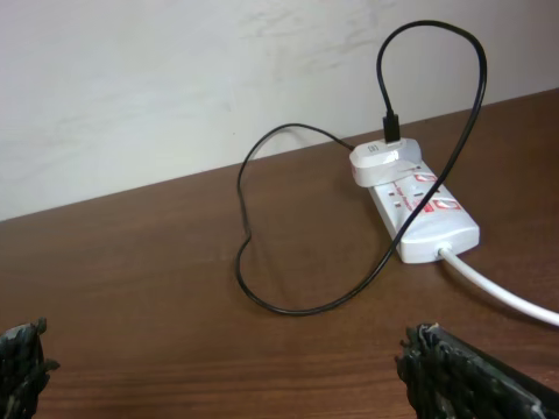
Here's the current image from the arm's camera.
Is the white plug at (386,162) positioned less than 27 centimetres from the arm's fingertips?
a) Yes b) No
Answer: b)
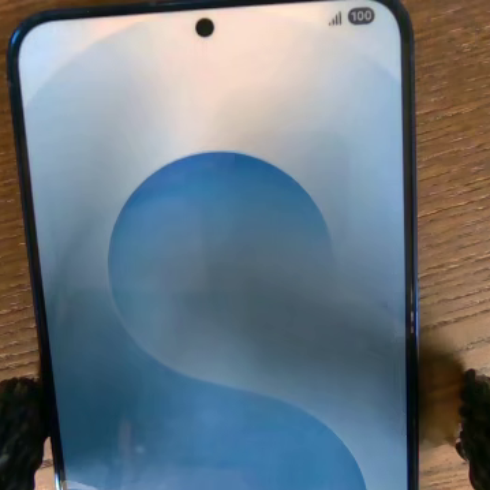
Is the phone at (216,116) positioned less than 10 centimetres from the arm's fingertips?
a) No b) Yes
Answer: b)
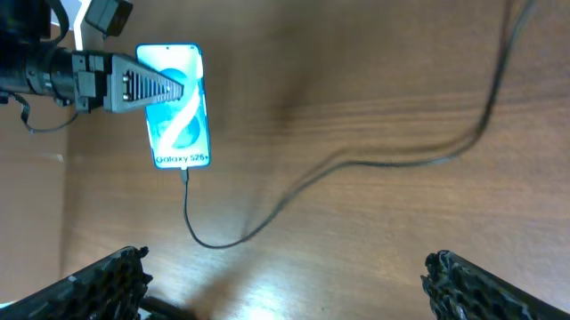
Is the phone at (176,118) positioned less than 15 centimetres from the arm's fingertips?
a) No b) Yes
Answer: a)
